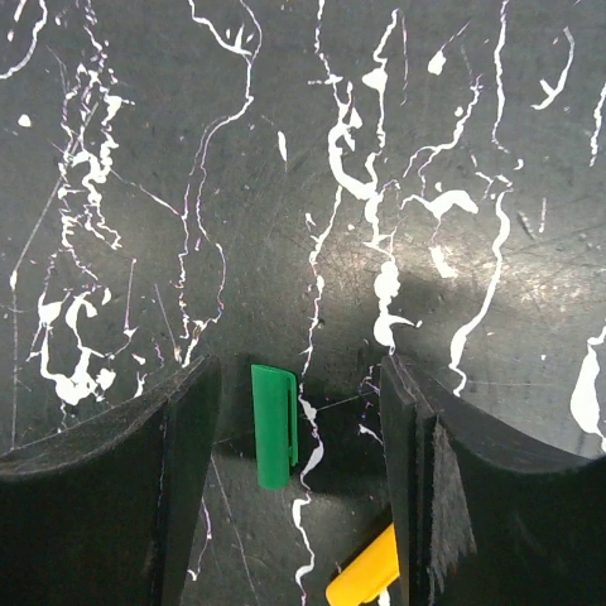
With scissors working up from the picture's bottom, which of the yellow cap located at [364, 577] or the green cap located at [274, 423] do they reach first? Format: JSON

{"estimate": "the yellow cap"}

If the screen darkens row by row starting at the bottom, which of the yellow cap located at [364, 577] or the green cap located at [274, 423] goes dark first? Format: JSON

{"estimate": "the yellow cap"}

